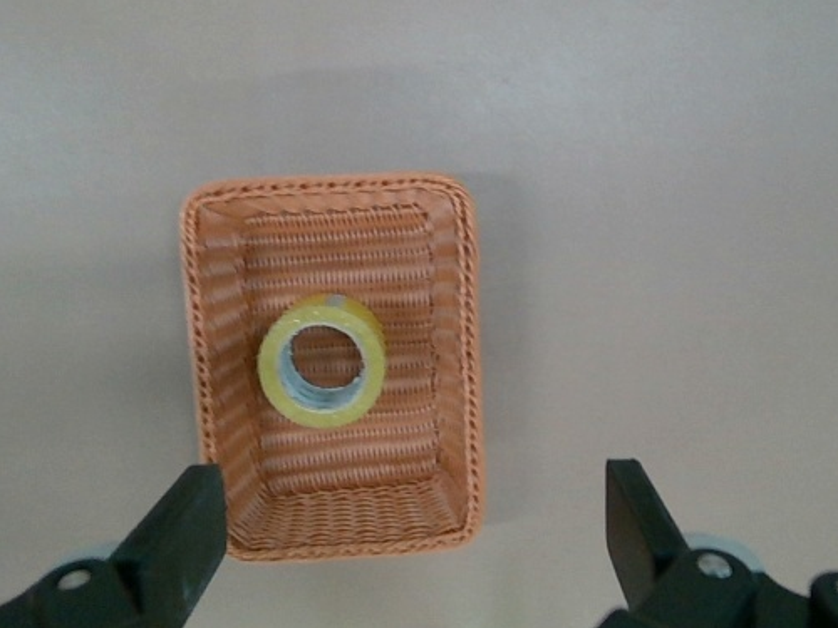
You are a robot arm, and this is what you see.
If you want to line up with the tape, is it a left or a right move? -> Left.
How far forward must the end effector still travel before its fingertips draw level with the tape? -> About 0.401 metres.
